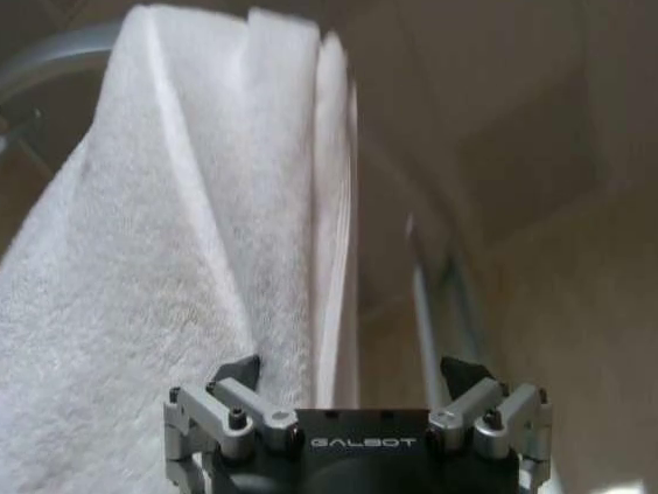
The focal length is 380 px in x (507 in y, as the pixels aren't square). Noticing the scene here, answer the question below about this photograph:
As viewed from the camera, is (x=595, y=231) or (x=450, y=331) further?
(x=595, y=231)

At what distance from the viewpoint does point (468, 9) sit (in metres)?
0.728

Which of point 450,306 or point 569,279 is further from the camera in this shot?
point 569,279

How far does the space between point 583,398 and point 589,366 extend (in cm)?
5.6

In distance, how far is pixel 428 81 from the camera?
2.621 feet

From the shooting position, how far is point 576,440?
71.2 cm

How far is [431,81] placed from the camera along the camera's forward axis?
798 mm

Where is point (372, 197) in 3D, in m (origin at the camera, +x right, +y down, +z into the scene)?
(0.110, -0.093, 0.950)

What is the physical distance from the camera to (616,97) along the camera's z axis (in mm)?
792

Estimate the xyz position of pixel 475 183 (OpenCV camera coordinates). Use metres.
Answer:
(0.355, -0.115, 0.915)

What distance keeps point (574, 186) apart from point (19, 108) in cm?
107.7

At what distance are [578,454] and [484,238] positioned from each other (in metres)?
0.426

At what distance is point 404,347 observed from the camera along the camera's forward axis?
1.025 meters

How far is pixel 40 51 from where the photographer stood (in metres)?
0.453

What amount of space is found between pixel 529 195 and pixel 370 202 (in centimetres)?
38.7

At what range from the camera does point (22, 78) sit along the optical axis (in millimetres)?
466

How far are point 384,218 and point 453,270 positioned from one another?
441 mm

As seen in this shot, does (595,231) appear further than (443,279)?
Yes

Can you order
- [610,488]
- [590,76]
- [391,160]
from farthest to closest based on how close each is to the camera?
[590,76], [610,488], [391,160]

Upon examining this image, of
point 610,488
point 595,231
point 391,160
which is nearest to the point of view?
point 391,160

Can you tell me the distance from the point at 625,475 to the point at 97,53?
92.7 cm

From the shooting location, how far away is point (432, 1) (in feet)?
2.376

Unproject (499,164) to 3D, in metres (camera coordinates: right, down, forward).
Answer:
(0.402, -0.146, 0.885)
